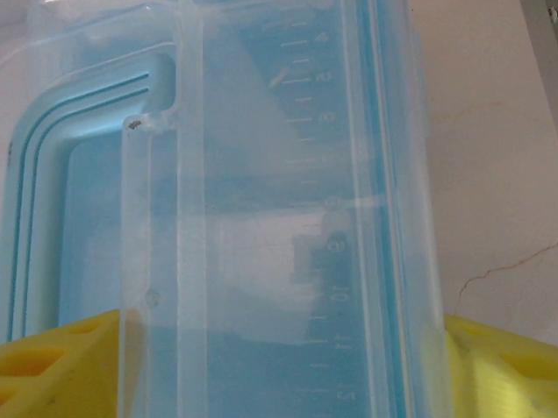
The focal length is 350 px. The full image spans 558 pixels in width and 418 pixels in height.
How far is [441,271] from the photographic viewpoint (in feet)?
0.62

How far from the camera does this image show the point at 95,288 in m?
0.21

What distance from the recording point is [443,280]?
187 millimetres

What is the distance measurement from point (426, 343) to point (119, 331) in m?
0.07

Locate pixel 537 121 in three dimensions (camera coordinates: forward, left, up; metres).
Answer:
(0.192, -0.145, 0.049)

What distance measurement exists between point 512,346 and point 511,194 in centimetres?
14.6

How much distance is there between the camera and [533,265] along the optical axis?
184 millimetres

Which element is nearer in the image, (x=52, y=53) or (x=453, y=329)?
(x=453, y=329)

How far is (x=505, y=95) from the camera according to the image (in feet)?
0.64

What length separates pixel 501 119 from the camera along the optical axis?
195 mm

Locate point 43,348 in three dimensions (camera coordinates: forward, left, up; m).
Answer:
(0.072, 0.050, -0.029)

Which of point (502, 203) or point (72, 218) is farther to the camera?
point (72, 218)

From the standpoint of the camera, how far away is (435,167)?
0.20 metres

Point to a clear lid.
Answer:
[262, 218]

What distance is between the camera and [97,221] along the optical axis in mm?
222

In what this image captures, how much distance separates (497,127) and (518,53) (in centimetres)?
4.6

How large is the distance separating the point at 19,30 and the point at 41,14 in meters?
0.02

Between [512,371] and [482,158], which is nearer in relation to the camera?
[512,371]
